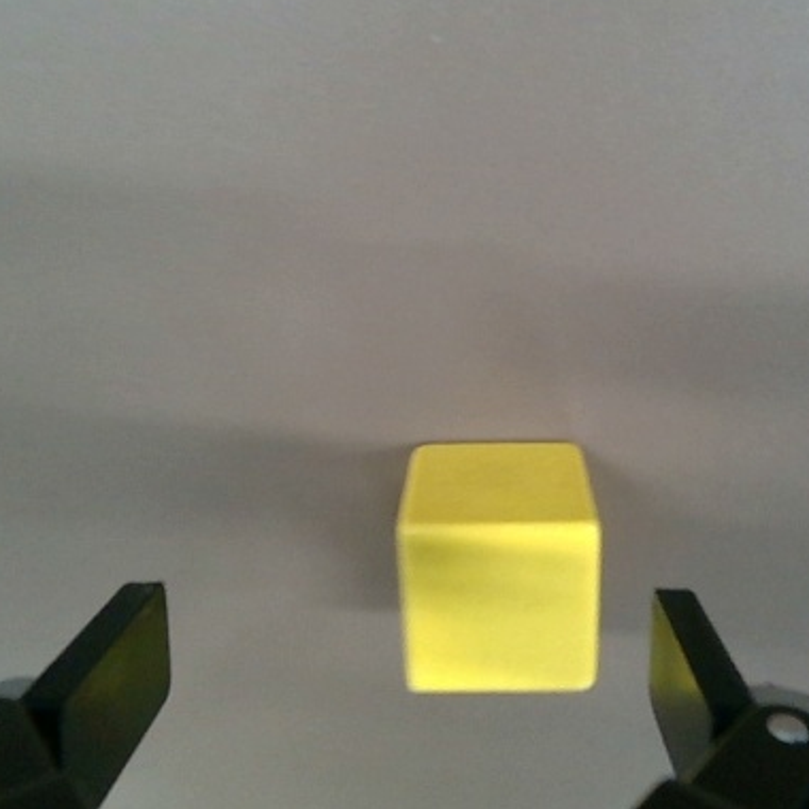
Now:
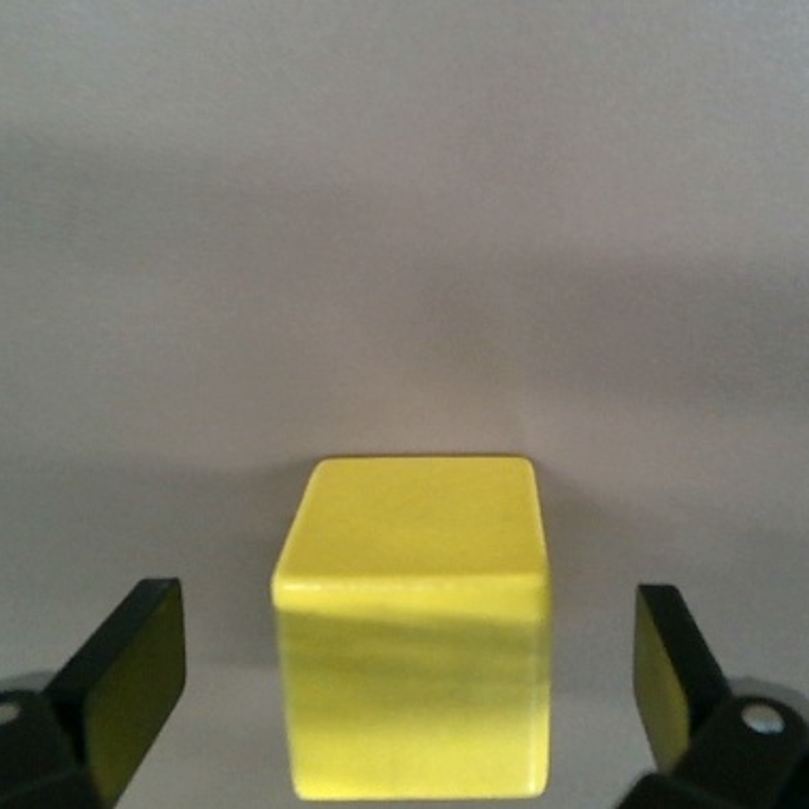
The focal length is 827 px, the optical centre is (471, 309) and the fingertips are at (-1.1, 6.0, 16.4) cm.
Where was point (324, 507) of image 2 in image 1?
[427, 478]
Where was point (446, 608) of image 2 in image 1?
[523, 545]
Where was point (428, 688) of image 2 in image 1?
[509, 608]
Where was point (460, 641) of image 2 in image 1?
[533, 571]
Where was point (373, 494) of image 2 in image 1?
[460, 469]
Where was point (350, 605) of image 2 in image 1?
[453, 544]
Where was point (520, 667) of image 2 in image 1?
[576, 591]
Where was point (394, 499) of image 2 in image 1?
[477, 471]
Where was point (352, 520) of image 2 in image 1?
[449, 486]
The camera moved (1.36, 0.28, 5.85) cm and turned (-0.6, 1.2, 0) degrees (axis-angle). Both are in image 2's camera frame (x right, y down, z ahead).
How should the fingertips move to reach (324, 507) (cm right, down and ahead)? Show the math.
Match in image 1: (427, 478)
Lens distortion: small
Without the rotation = (427, 478) rotated by (0.6, -1.2, 0) degrees = (410, 469)
Parallax in x = 410 - 324 = 86 px
Pixels from centre = 410 - 471 = -61 px
Depth = (focal length * move right - pixels from centre * move ahead) / parallax = (827 * 1.36 - (-61) * 5.85) / 86 = (1124.72 - (-356.85)) / 86 = 1481.57 / 86 = 17.2 cm
Right of the camera = (x - centre x) * depth / focal length = (324 - 471) * 17.2 / 827 = -3.1 cm
Down from the camera = (y - centre y) * depth / focal length = (507 - 309) * 17.2 / 827 = 4.1 cm
Offset = (right, down, depth) - fingertips = (-3.1, 4.1, 17.2) - (-1.1, 6.0, 16.4) = (-2.0, -1.9, 0.8) cm
Between the fingers? maybe
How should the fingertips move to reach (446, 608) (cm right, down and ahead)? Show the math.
Match in image 1: (523, 545)
Lens distortion: small
Without the rotation = (523, 545) rotated by (0.6, -1.2, 0) degrees = (506, 535)
Parallax in y = 535 - 608 = -73 px
Pixels from centre = 535 - 309 = 226 px
Depth = (focal length * move down - pixels from centre * move ahead) / parallax = (827 * 0.28 - 226 * 5.85) / (-73) = (231.56 - 1322.1) / (-73) = -1090.54 / (-73) = 14.9 cm
Right of the camera = (x - centre x) * depth / focal length = (446 - 471) * 14.9 / 827 = -0.5 cm
Down from the camera = (y - centre y) * depth / focal length = (608 - 309) * 14.9 / 827 = 5.4 cm
Offset = (right, down, depth) - fingertips = (-0.5, 5.4, 14.9) - (-1.1, 6.0, 16.4) = (0.6, -0.6, -1.5) cm
Between the fingers? yes
